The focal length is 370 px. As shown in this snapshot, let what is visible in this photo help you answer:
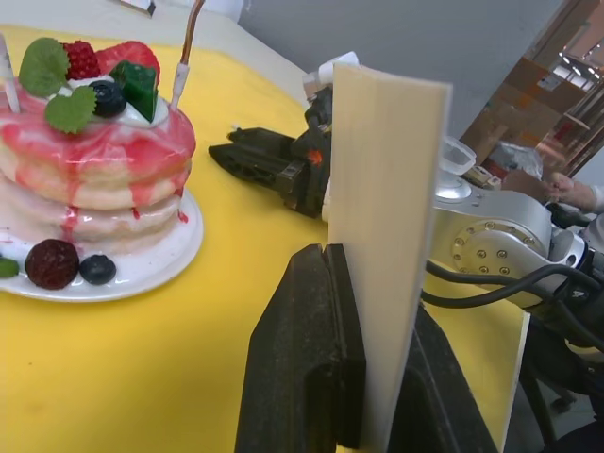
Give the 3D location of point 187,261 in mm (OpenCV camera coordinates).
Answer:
(-60, 18, 193)

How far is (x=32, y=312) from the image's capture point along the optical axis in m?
0.146

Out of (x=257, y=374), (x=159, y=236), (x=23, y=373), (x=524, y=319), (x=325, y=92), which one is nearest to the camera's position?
(x=257, y=374)

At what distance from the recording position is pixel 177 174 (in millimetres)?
178

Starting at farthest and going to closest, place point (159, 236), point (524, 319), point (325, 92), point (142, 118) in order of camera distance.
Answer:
point (524, 319)
point (325, 92)
point (159, 236)
point (142, 118)

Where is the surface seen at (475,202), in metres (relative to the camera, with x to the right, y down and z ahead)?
(0.118, -0.017, 0.253)

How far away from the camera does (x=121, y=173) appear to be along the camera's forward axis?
15.1cm

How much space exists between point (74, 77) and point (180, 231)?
0.293ft

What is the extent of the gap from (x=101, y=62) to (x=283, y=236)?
0.468ft

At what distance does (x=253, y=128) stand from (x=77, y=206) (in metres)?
0.166

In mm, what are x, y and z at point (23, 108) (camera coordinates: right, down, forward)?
(-101, -43, 132)

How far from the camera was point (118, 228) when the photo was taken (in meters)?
0.166

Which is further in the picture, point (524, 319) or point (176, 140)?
point (524, 319)

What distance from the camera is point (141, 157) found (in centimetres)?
15.4

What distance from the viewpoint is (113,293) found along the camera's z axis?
0.524 ft

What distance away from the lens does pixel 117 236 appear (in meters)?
0.167

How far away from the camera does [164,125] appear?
6.73 inches

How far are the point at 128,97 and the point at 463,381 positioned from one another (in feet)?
0.520

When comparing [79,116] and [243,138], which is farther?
[243,138]

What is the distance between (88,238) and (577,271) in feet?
0.884

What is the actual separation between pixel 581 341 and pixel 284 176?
0.223m

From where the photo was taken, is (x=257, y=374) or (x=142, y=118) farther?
(x=142, y=118)

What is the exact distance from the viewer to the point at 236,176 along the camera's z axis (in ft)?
0.940
